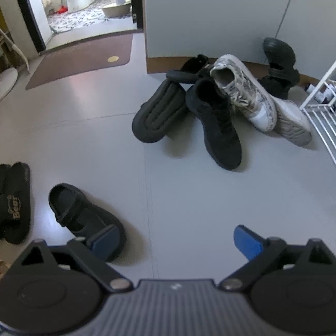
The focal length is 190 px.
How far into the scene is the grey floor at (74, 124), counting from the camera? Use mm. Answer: I'd estimate 630 mm.
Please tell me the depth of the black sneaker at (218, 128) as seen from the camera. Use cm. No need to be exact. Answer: Maybe 51 cm.
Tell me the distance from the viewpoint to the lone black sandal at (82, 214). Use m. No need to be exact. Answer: Roughly 0.40 m from the viewpoint.
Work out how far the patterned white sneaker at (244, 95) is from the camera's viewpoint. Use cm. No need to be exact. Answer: Its depth is about 53 cm.
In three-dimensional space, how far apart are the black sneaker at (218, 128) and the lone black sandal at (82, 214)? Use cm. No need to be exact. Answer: Best guess: 41 cm.
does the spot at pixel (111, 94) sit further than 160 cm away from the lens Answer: No
